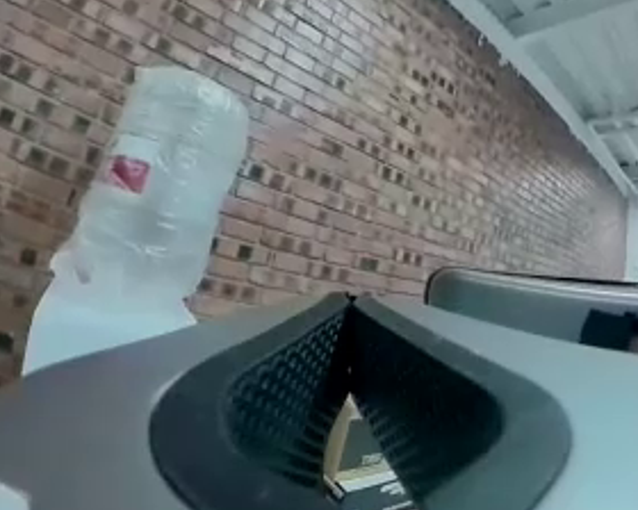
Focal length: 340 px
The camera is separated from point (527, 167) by 186.2 centimetres.
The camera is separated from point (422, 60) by 128.7 centimetres.
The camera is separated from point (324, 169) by 112.2 centimetres.
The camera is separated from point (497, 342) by 8.4 centimetres.
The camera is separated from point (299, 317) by 10.5 centimetres.
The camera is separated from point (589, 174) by 256.9 centimetres.
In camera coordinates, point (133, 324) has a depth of 55.1 centimetres.
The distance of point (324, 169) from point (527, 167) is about 148.2 centimetres.
